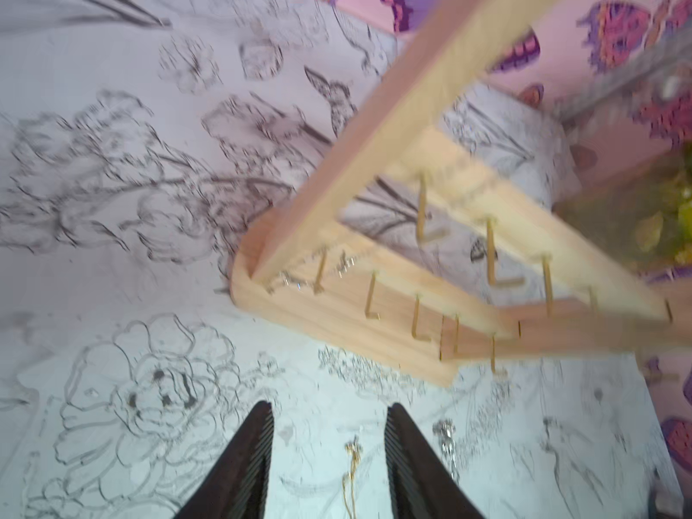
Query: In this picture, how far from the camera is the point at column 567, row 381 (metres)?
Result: 0.426 m
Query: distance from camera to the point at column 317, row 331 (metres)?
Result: 0.255 m
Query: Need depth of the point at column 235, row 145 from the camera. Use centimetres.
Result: 26.9 cm
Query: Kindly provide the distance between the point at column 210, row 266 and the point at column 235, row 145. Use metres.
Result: 0.113 m
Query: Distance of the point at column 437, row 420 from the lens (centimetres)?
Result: 30.2 cm
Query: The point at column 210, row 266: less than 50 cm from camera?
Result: yes
